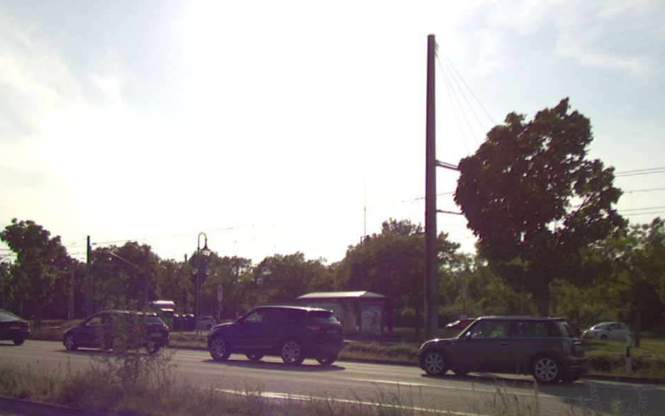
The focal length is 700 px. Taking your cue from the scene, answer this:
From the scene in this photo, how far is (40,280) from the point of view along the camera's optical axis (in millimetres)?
38440

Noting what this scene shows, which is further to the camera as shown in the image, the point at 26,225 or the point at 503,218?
the point at 26,225

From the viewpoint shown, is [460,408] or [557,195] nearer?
[460,408]

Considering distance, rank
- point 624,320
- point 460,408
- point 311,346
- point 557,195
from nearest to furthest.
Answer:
point 460,408 → point 311,346 → point 557,195 → point 624,320

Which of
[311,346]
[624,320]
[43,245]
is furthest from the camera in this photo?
[624,320]

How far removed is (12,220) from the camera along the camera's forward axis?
36.6 m

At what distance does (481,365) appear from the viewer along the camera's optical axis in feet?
51.6

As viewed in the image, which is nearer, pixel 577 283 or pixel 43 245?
pixel 577 283

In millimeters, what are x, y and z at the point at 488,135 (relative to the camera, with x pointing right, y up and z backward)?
(4211, 1881, -20610)

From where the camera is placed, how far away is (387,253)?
50341 mm

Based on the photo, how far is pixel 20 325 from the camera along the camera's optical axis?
87.6 ft

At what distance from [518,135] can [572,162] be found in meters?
1.84

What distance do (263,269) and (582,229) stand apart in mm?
61160

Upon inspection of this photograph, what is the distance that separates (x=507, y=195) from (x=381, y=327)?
23666 mm

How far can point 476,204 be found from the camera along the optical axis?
19.8m

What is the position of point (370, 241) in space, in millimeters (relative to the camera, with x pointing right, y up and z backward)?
(3135, -2869, -61248)

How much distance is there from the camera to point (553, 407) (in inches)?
403

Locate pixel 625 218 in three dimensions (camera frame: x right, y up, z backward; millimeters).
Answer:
(7386, -337, -19287)

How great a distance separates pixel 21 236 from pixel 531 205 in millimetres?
28773

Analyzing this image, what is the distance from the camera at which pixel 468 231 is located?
20087mm

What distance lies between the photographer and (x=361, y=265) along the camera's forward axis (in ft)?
171

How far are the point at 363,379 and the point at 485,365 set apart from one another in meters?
3.07

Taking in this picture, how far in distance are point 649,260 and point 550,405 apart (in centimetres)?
3371
